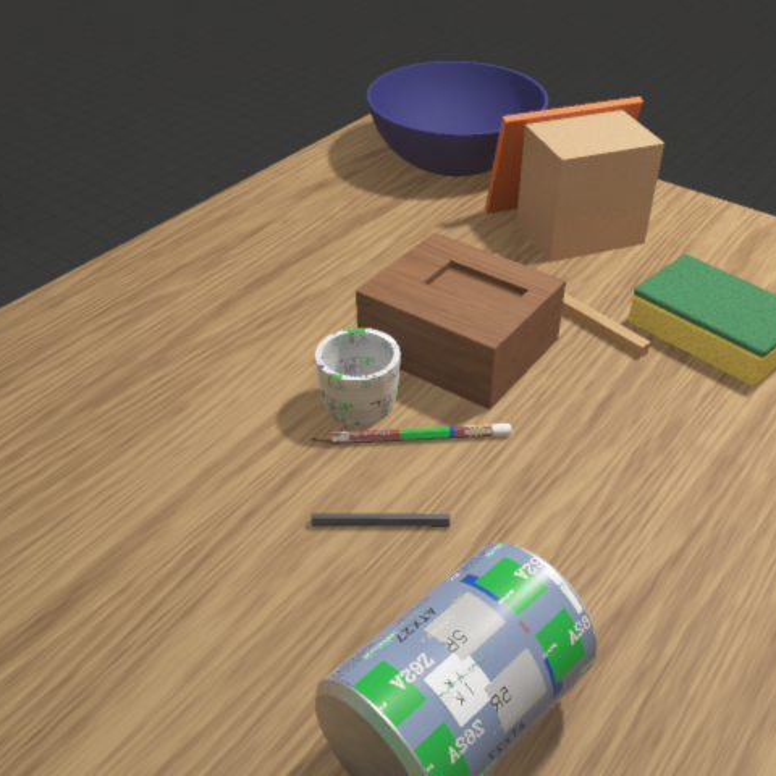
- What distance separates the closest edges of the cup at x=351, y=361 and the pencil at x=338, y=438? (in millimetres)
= 9
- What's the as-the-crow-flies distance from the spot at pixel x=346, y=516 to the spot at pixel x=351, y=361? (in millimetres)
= 126
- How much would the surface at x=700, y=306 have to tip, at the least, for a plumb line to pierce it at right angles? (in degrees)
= 0
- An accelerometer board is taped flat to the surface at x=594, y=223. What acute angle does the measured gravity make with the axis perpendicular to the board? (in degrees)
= 90
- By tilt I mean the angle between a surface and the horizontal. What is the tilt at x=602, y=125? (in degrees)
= 0
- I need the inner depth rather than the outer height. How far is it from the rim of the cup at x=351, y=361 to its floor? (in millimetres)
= 38
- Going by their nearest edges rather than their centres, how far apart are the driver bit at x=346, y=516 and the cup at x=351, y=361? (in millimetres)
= 76
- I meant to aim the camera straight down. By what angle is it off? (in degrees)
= 50
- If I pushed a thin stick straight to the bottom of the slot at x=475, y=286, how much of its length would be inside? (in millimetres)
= 6
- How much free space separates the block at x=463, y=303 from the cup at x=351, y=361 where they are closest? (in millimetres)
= 17
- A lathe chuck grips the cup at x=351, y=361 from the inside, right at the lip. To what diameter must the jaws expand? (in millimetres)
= 46
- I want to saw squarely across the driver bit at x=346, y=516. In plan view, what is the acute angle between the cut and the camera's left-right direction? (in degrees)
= 88
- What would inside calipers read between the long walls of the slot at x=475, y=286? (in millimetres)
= 35
